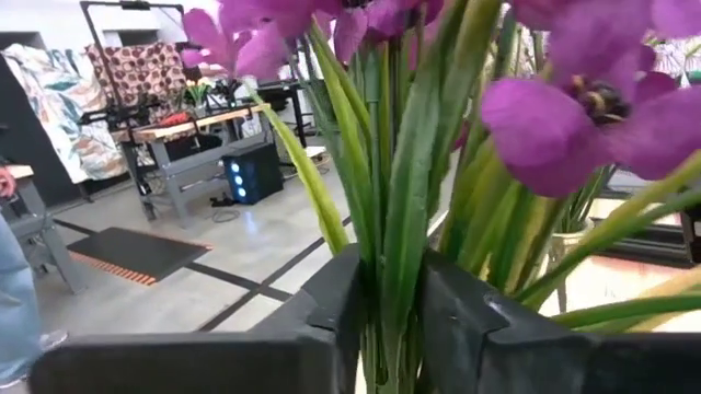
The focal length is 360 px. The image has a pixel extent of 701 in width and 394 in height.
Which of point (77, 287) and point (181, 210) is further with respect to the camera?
point (181, 210)

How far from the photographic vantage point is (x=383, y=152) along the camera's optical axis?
9.1 centimetres

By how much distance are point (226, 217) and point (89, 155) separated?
87.87 inches

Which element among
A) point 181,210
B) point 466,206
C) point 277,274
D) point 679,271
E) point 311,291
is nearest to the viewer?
point 311,291

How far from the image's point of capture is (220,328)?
182.4 centimetres

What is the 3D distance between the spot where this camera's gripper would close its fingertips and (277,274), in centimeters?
222.9

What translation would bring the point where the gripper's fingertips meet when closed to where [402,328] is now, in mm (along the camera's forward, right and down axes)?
(-17, 3, 15)

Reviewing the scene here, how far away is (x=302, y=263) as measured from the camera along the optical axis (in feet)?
7.593

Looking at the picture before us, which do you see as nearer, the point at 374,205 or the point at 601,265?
the point at 374,205

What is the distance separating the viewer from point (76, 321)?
204.9 centimetres

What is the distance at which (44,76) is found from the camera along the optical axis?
12.286 feet

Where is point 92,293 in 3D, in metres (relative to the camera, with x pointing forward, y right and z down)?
(2.312, -1.722, 0.616)

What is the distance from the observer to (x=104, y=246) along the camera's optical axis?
300.5 centimetres

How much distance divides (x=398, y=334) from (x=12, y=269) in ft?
6.691

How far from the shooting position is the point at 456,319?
0.068 m

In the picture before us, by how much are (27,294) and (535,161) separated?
7.075 ft

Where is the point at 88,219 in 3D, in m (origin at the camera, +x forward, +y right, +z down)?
(3.719, -2.816, 0.201)

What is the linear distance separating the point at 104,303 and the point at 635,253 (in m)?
2.644

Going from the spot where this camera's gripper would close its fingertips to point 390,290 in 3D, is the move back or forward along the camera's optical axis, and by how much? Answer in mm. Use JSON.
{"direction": "back", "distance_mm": 19}

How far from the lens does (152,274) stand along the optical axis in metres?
2.448

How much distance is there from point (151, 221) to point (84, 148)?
5.188 ft

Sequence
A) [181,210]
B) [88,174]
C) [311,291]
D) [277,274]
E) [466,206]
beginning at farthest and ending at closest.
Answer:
[88,174] → [181,210] → [277,274] → [466,206] → [311,291]

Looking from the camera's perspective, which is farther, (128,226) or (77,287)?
(128,226)

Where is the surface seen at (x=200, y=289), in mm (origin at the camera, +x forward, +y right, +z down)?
(2185, -946, 551)

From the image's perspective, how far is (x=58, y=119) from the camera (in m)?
3.908

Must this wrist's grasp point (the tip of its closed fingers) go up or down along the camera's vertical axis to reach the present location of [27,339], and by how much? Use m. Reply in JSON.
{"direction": "down", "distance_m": 0.631}

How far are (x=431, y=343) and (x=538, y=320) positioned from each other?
0.029m
